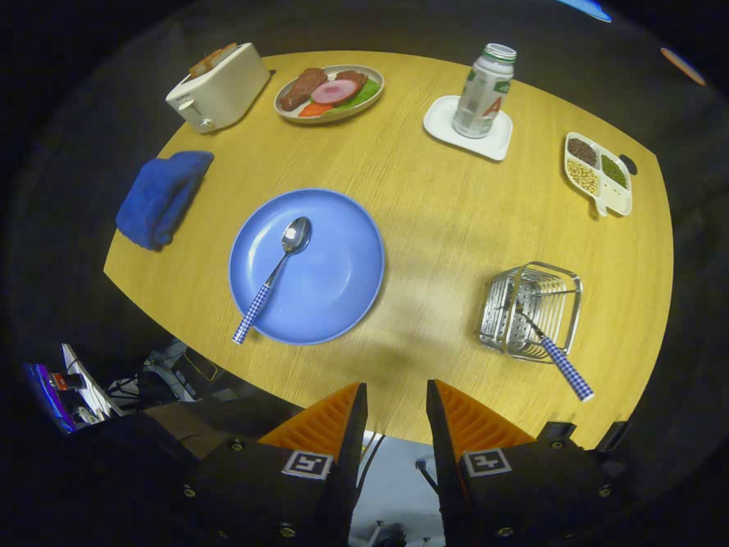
1. depth from camera for the point at <223, 184>
0.391 m
2. Please report the distance between the lens and the point at <267, 131>.
0.404 m
3. If you measured straight from the plate located at <328, 294> to the holder located at <531, 310> with a ruler, what would you get?
0.264 m
